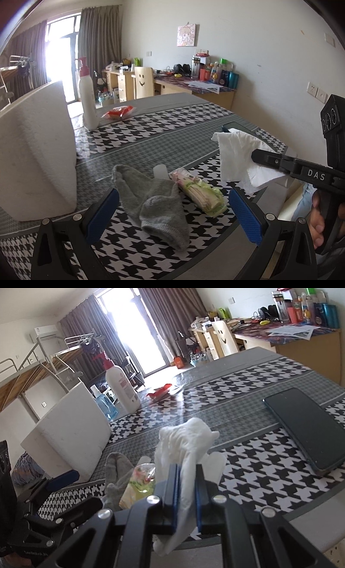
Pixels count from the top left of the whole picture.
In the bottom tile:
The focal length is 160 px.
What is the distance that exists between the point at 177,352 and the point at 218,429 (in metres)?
3.613

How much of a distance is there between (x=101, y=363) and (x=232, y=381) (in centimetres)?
399.9

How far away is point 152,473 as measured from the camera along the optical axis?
0.191 metres

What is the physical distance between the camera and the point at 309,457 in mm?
124

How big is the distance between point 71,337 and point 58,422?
2.912 metres

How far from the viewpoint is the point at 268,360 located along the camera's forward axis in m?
0.361

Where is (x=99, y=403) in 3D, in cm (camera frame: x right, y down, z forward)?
(-23.5, -7.7, 47.7)

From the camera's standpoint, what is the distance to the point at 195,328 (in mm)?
2361

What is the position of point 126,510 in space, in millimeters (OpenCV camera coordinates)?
(-25, 44, 75)

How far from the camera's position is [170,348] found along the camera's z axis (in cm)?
337.4

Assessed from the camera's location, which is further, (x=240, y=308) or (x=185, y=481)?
(x=240, y=308)

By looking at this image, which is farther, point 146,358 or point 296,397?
point 146,358

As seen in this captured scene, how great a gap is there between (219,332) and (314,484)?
1207 mm

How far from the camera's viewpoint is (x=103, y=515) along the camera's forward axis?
0.213 ft

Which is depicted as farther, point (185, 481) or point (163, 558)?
point (163, 558)

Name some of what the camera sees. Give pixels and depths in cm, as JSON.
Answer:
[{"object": "black-and-white checked table", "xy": [264, 458], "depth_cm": 17.1}, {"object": "crumpled white paper tissue", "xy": [182, 442], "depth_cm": 12.7}]

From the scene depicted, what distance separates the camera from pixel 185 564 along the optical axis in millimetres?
117

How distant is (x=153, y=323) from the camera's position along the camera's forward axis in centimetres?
316.4
